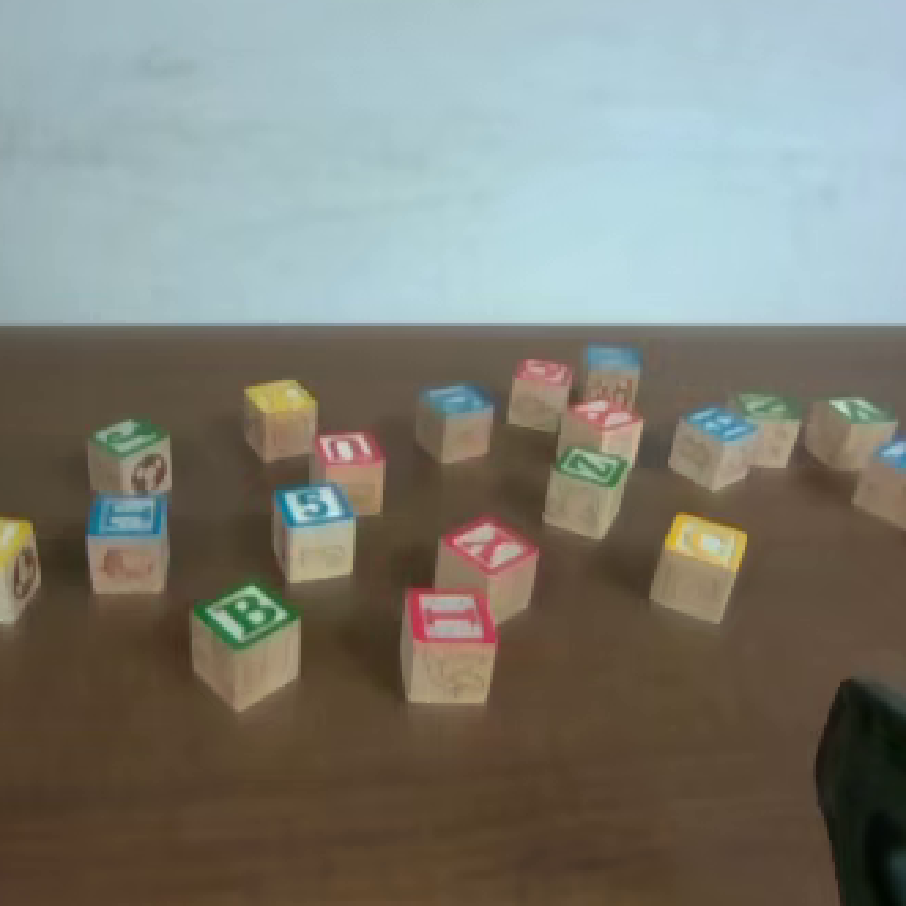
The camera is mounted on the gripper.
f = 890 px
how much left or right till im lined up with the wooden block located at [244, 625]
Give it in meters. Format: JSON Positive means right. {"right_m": -0.029}
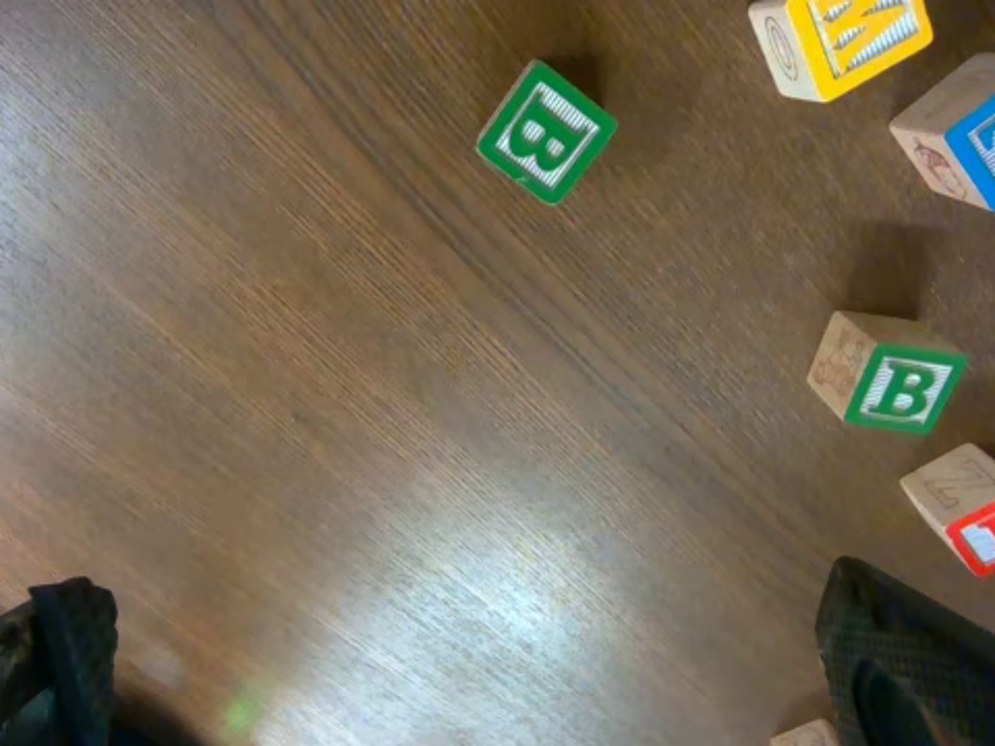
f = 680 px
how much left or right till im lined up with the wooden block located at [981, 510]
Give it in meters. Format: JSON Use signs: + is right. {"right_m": 0.190}
